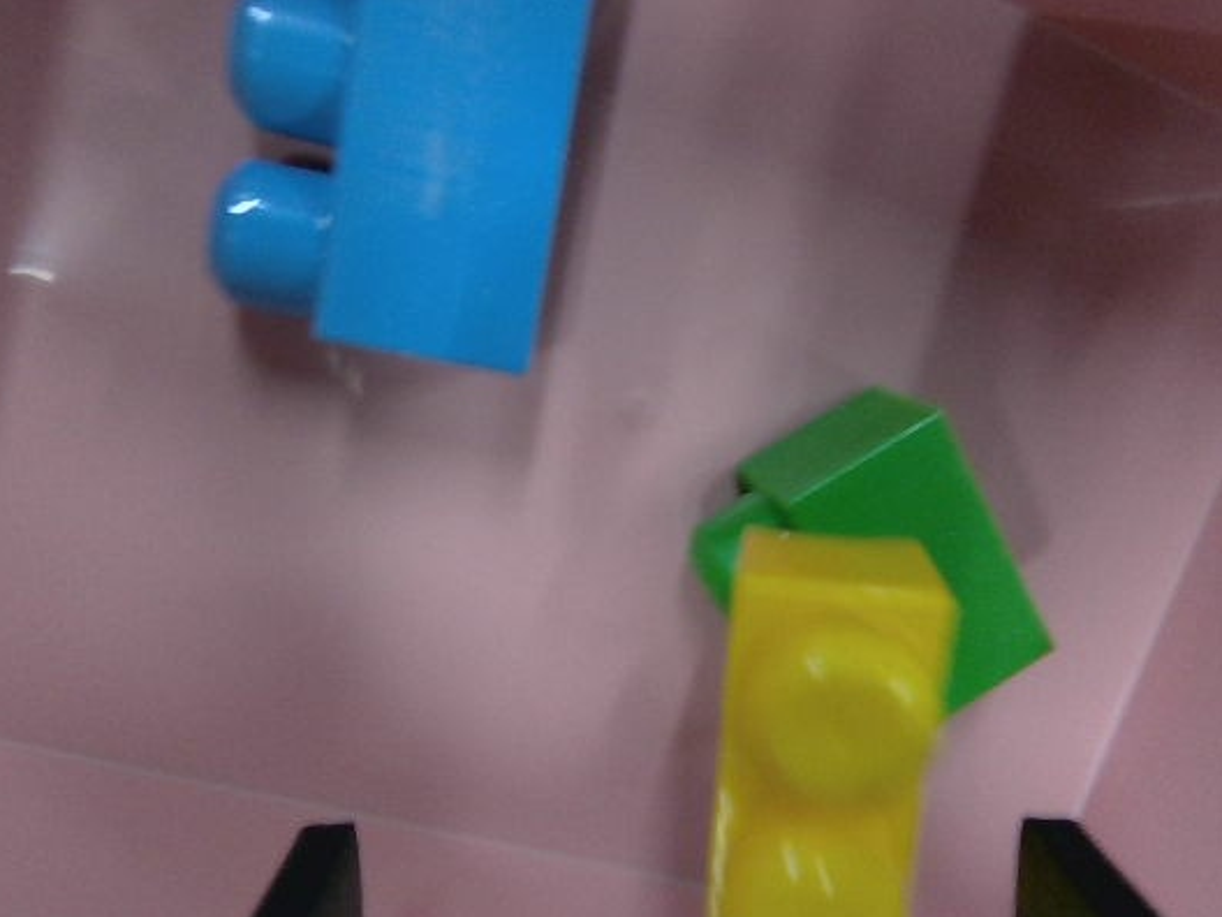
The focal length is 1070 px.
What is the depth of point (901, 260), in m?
0.242
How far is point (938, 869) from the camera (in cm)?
27.9
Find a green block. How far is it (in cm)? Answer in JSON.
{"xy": [873, 471], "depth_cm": 21.6}
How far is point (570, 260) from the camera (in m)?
0.227
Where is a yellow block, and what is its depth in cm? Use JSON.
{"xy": [843, 621], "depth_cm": 15.4}
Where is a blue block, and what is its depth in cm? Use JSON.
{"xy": [431, 72], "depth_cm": 18.4}
